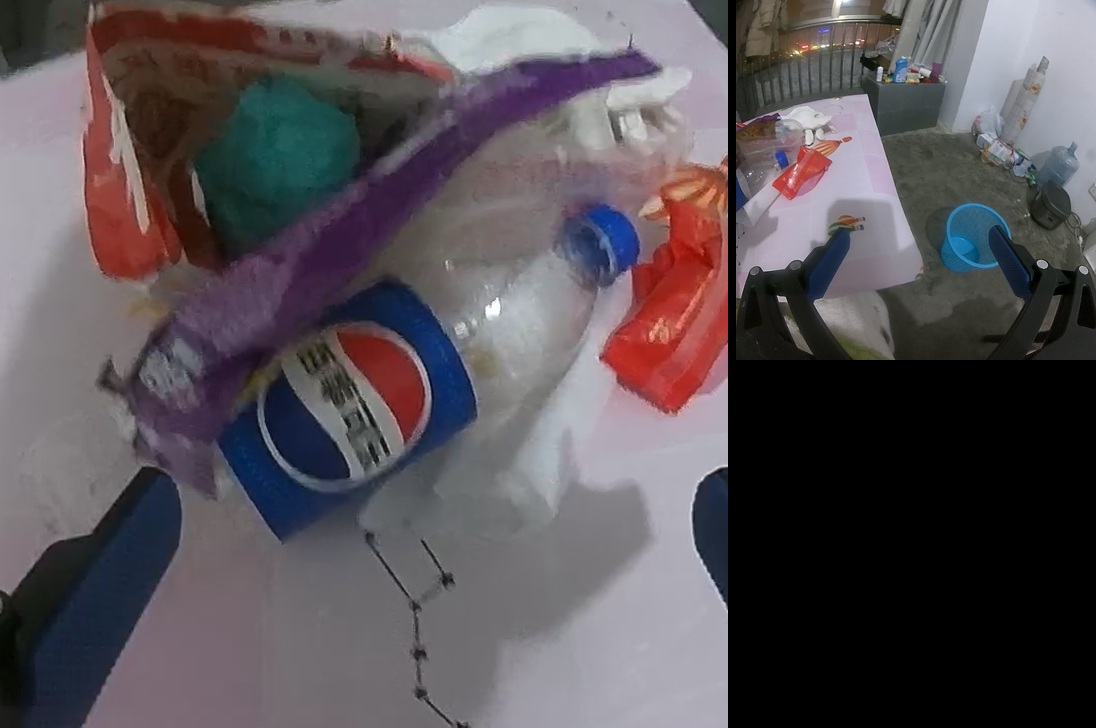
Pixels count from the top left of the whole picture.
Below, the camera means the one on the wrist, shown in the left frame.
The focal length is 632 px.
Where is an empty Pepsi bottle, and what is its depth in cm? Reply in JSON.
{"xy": [387, 373], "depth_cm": 17.8}
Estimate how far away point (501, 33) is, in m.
0.326
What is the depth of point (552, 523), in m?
0.204
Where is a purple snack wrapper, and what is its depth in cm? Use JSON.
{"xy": [348, 240], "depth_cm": 13.7}
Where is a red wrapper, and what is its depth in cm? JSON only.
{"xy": [687, 302], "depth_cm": 22.0}
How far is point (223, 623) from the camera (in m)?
0.183
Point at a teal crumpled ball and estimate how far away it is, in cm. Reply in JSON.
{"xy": [276, 162], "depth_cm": 21.0}
